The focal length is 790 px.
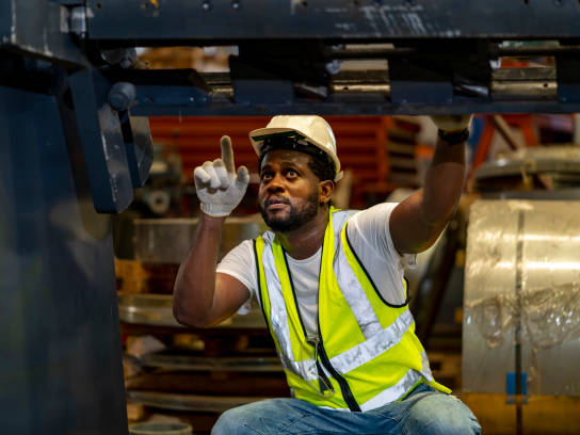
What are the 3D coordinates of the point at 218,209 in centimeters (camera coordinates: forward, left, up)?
(222, 20, 2)

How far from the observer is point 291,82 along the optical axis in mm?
1711

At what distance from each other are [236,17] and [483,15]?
0.48 m

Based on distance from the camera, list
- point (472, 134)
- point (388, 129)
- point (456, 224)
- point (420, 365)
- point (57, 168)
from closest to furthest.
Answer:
point (57, 168) < point (420, 365) < point (456, 224) < point (388, 129) < point (472, 134)

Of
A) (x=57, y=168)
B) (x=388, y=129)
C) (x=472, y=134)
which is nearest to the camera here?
(x=57, y=168)

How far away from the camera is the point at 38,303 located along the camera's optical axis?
5.68ft

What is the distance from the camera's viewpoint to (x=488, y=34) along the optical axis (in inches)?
60.0

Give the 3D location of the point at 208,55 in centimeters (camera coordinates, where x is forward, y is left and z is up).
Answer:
(895, 93, 183)

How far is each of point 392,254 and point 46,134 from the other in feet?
3.39

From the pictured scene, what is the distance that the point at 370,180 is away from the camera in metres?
8.47

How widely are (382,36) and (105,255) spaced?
93cm

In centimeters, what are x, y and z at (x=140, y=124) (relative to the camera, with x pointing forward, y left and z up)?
(191, 36, 23)

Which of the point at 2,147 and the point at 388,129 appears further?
the point at 388,129

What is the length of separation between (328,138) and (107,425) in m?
1.10

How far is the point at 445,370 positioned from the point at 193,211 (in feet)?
8.02

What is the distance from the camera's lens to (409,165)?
918cm

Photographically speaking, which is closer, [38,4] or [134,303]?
[38,4]

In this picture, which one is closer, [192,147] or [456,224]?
[456,224]

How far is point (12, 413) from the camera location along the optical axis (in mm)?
1643

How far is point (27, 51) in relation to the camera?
1.47 m

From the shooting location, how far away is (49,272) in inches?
69.6

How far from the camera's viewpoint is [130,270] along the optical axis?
13.8 feet

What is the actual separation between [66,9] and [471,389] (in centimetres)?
232
